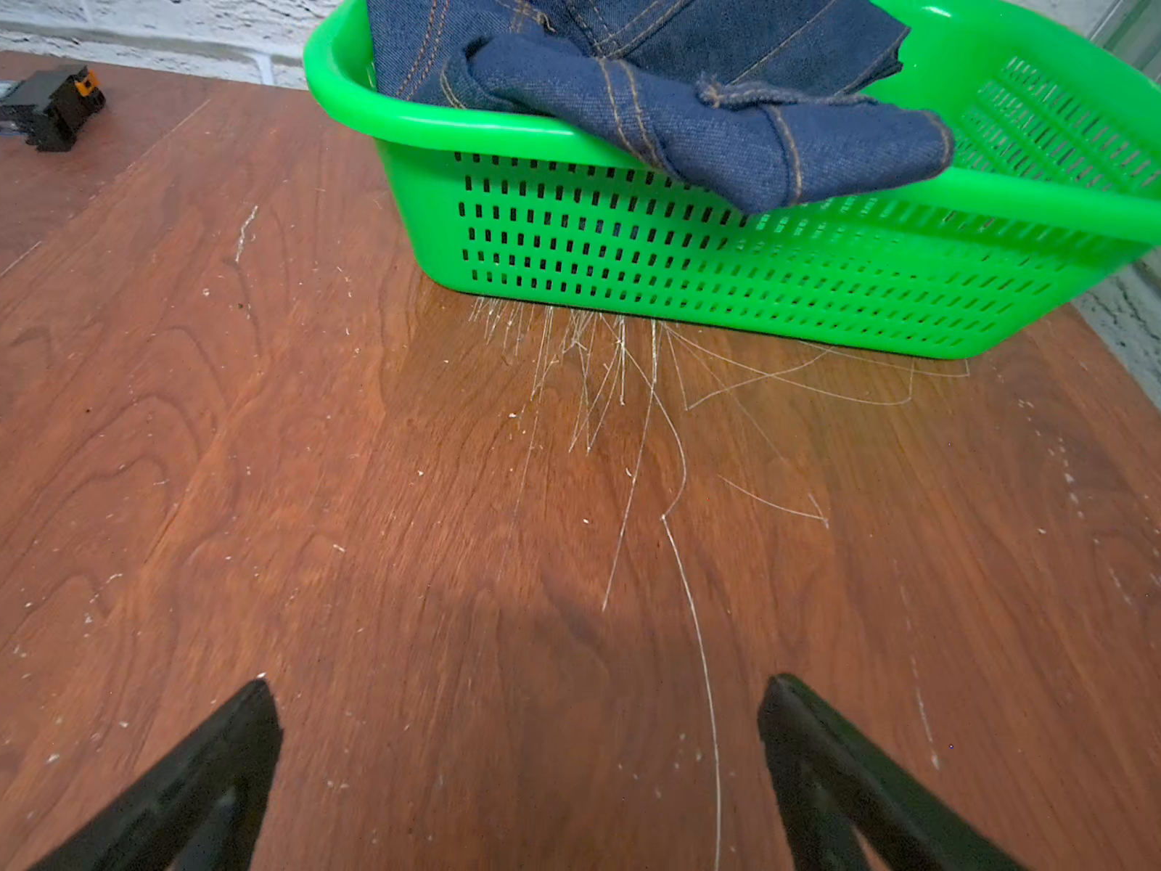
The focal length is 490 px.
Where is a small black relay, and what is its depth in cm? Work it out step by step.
Pixel: (33, 107)
Endpoints: (23, 79), (35, 148)
Apparent span = √((35 − 23)² + (148 − 79)²) = 70 px
Physical span ≈ 4.7 cm
Distance = focal length × physical span ÷ apparent span = 490 × 4.7 ÷ 70 = 32.9 cm
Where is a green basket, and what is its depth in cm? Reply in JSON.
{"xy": [679, 249], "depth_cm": 20.7}
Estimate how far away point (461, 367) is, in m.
0.223
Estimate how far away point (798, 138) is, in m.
0.143
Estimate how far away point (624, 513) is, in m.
0.185
